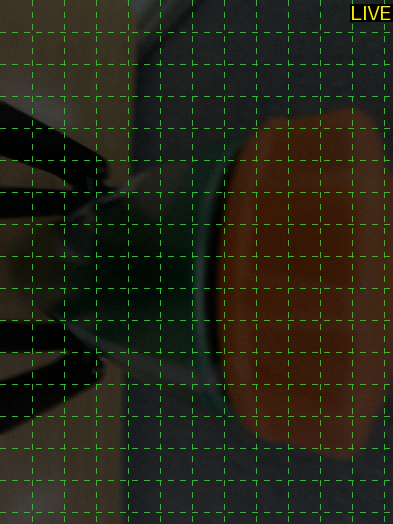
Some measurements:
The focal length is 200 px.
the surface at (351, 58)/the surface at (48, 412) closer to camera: the surface at (351, 58)
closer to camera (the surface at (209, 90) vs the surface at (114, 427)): the surface at (209, 90)
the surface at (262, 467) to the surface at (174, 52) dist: 39.5 cm
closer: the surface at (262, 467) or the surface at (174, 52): the surface at (262, 467)
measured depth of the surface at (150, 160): 23.1 cm
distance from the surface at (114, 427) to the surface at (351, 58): 36.6 cm
